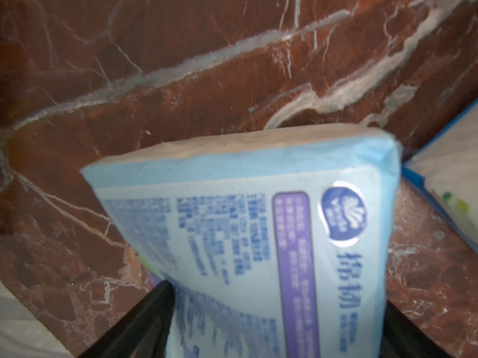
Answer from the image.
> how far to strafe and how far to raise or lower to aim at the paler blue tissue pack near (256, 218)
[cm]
Left 0.3 cm and up 5.3 cm.
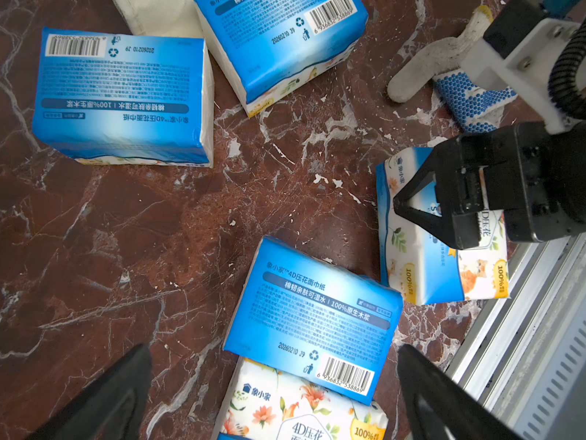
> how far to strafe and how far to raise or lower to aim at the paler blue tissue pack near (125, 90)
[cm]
Left 12.2 cm and up 8.4 cm.
